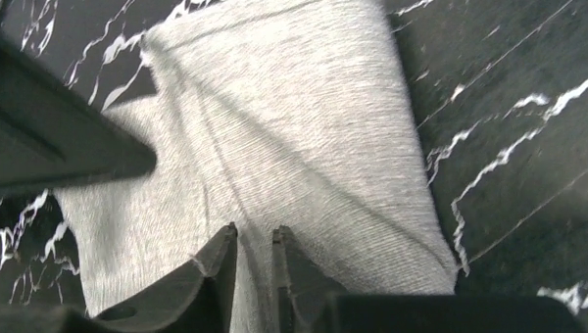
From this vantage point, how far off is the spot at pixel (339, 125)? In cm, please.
Approx. 13.7 cm
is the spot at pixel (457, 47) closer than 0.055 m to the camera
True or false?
False
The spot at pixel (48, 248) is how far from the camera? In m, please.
Approx. 0.250 m
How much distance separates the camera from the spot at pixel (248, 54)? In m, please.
Approx. 0.158 m
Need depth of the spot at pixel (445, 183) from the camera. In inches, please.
Approx. 5.1 in
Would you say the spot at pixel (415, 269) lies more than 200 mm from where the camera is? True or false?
False
